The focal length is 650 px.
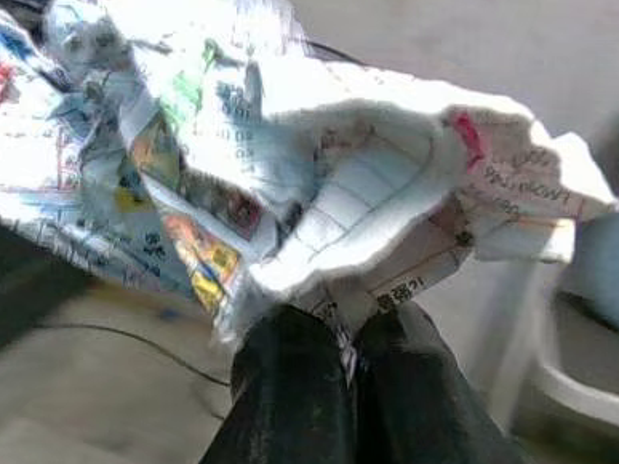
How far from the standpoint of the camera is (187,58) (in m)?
0.100

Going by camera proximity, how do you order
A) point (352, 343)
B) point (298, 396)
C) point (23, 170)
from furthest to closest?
point (23, 170) → point (352, 343) → point (298, 396)

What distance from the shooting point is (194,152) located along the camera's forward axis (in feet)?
0.285

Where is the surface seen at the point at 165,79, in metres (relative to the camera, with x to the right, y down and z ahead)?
(-0.021, -0.022, 0.096)

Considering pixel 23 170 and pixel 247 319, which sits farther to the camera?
pixel 23 170

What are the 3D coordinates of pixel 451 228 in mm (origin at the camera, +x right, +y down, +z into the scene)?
(18, 0, 84)

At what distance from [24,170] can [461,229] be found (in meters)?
0.074

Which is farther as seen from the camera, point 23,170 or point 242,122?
point 23,170

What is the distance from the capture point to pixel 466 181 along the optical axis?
76 mm

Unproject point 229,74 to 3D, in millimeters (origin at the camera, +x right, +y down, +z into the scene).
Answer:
(-12, -23, 98)

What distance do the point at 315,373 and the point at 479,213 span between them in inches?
1.11

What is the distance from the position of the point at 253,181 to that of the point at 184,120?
0.015m

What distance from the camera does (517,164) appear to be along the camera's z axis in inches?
2.86

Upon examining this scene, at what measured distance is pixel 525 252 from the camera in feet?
0.265

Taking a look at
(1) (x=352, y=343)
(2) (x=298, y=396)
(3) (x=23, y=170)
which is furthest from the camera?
(3) (x=23, y=170)

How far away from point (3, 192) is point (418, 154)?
7.3 centimetres

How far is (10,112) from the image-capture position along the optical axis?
0.382 feet

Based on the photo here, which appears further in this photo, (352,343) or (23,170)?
(23,170)

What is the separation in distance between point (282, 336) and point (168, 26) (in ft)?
0.183

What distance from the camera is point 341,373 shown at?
7.4 centimetres

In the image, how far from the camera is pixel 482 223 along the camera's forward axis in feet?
0.267

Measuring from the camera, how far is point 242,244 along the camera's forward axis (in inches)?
3.44
